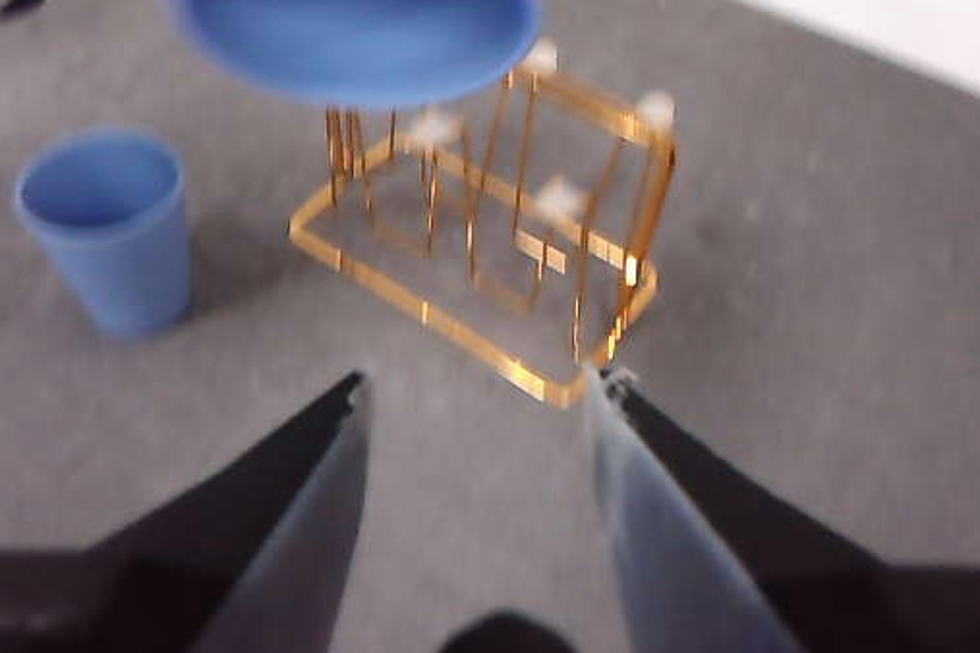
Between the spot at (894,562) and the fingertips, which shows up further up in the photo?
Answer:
the fingertips
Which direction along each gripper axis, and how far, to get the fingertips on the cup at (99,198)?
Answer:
left 22.9 cm / down 9.7 cm / forward 37.4 cm
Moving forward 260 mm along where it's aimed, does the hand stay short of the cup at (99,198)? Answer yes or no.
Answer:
yes
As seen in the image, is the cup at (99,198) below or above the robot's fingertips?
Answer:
above
